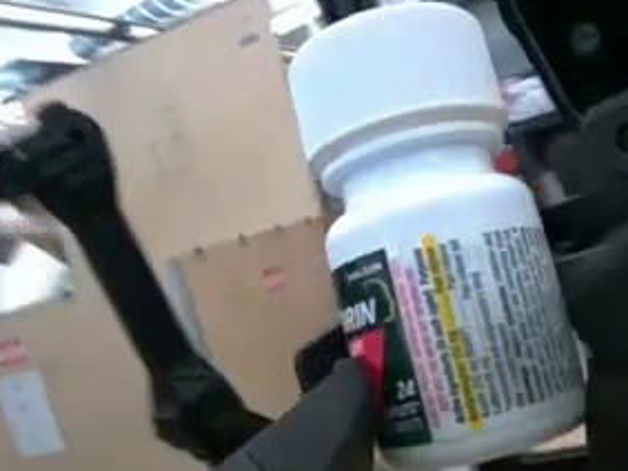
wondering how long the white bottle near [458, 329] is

6.9 centimeters.

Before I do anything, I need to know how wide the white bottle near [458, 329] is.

3.2 centimeters.

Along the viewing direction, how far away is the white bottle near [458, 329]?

10.2 centimeters.

